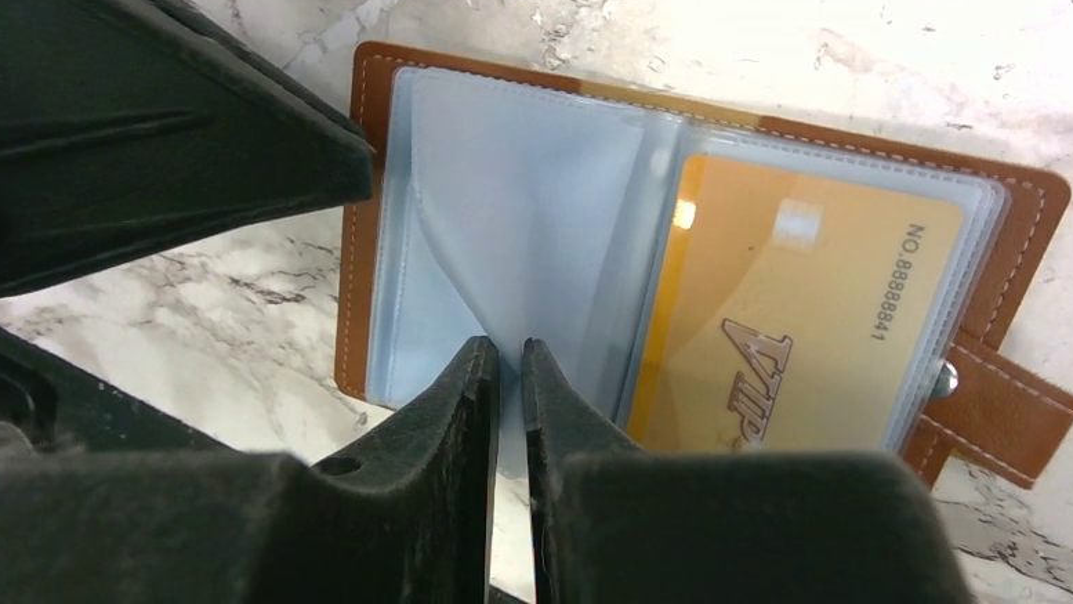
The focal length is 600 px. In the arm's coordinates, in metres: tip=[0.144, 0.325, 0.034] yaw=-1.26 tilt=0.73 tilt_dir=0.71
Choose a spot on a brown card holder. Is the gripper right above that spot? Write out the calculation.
Brown card holder: at (1004, 418)
Going straight down, the gripper lands at: (539, 327)
Gap right in the image ≈ 0.110 m
Gap up in the image ≈ -0.009 m
Image right, in the arm's axes = (cos(yaw), sin(yaw)) = (cos(-1.26), sin(-1.26)) = (0.306, -0.952)
Image up, in the arm's axes = (-sin(yaw), cos(yaw)) = (0.952, 0.306)
Move = gap right × image right + gap up × image up = 0.110 × (0.306, -0.952) + (-0.009) × (0.952, 0.306) = (0.025, -0.107) m
Goal = tip + move = (0.144, 0.325) + (0.025, -0.107) = (0.169, 0.218) m
Length of the move = √(0.025² + (-0.107)²) = 0.110 m
Lined up (within 0.02 m)? 0.110 ≥ 0.02, so no
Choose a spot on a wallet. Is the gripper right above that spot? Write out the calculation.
Wallet: at (537, 144)
Going straight down, the gripper lands at: (539, 327)
Gap right in the image ≈ 0.005 m
Gap up in the image ≈ 0.050 m
Image right, in the arm's axes = (cos(yaw), sin(yaw)) = (cos(-1.26), sin(-1.26)) = (0.306, -0.952)
Image up, in the arm's axes = (-sin(yaw), cos(yaw)) = (0.952, 0.306)
Move = gap right × image right + gap up × image up = 0.005 × (0.306, -0.952) + 0.050 × (0.952, 0.306) = (0.049, 0.011) m
Goal = tip + move = (0.144, 0.325) + (0.049, 0.011) = (0.193, 0.336) m
Length of the move = √(0.049² + 0.011²) = 0.050 m
Lined up (within 0.02 m)? 0.050 ≥ 0.02, so no
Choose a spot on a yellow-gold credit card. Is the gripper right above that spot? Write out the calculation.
Yellow-gold credit card: at (805, 261)
Going straight down, the gripper lands at: (539, 327)
Gap right in the image ≈ 0.067 m
Gap up in the image ≈ 0.025 m
Image right, in the arm's axes = (cos(yaw), sin(yaw)) = (cos(-1.26), sin(-1.26)) = (0.306, -0.952)
Image up, in the arm's axes = (-sin(yaw), cos(yaw)) = (0.952, 0.306)
Move = gap right × image right + gap up × image up = 0.067 × (0.306, -0.952) + 0.025 × (0.952, 0.306) = (0.044, -0.056) m
Goal = tip + move = (0.144, 0.325) + (0.044, -0.056) = (0.188, 0.269) m
Length of the move = √(0.044² + (-0.056)²) = 0.071 m
Lined up (within 0.02 m)? 0.071 ≥ 0.02, so no
